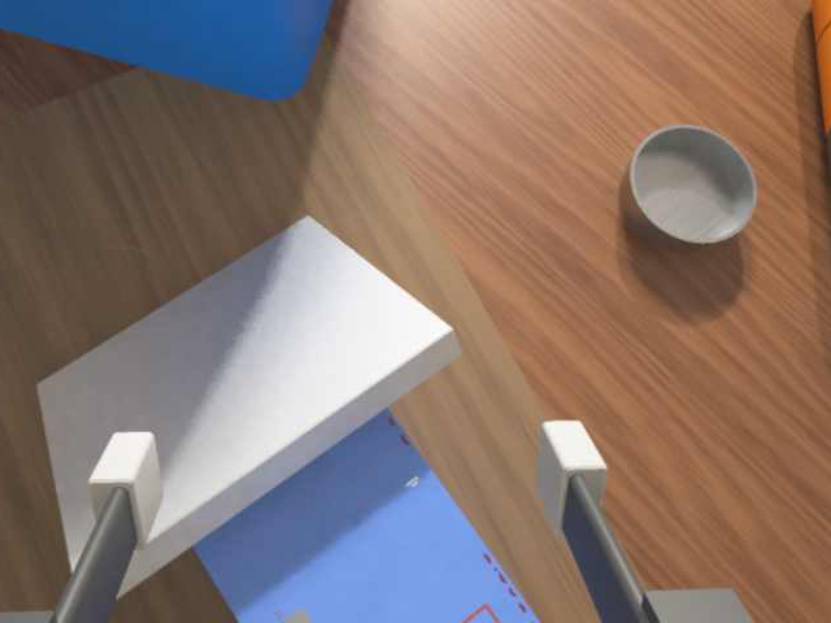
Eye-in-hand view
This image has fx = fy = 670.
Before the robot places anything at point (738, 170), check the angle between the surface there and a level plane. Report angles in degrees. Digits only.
84
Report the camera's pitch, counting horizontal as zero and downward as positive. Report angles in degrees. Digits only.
73
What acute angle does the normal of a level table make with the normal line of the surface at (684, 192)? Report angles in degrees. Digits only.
0
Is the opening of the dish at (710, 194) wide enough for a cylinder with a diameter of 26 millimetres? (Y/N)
Y.
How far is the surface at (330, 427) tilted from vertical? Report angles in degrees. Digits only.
41
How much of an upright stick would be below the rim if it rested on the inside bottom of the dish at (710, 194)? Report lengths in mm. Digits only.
11
